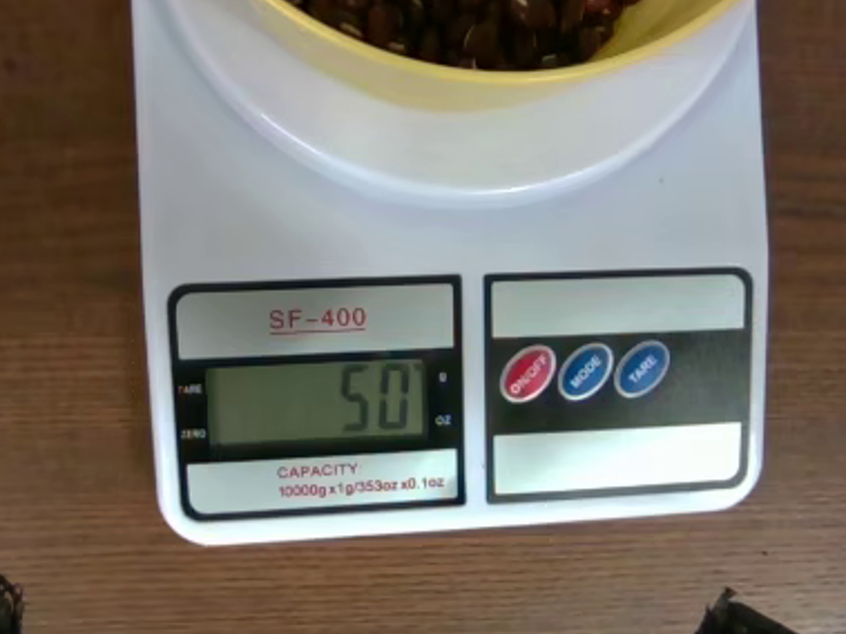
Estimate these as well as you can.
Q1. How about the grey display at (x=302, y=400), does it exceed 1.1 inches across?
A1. No

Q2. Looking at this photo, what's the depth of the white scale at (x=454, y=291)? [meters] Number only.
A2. 0.172

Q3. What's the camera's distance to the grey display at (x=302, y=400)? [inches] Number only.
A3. 6.8

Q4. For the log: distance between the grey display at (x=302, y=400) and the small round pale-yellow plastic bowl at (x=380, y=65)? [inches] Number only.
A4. 3.3

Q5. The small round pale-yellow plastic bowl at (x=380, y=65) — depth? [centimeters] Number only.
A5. 11.1

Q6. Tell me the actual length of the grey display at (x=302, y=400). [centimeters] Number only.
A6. 5.0

